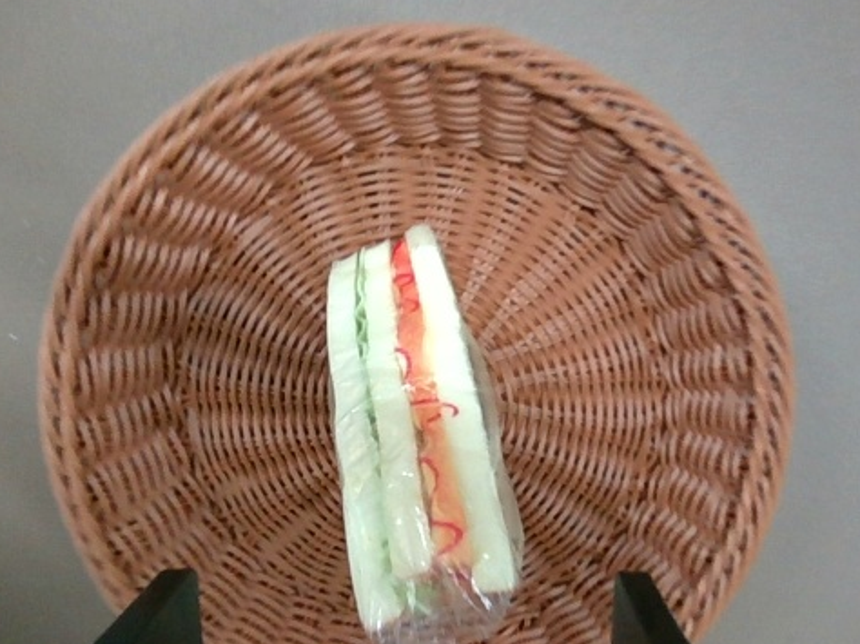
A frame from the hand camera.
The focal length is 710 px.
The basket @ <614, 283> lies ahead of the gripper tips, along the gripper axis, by 6.0 in.
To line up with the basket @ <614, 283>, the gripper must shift right.
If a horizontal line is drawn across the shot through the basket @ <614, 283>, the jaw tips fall below it.
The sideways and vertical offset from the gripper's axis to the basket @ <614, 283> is 3.1 in to the right and 2.4 in up.
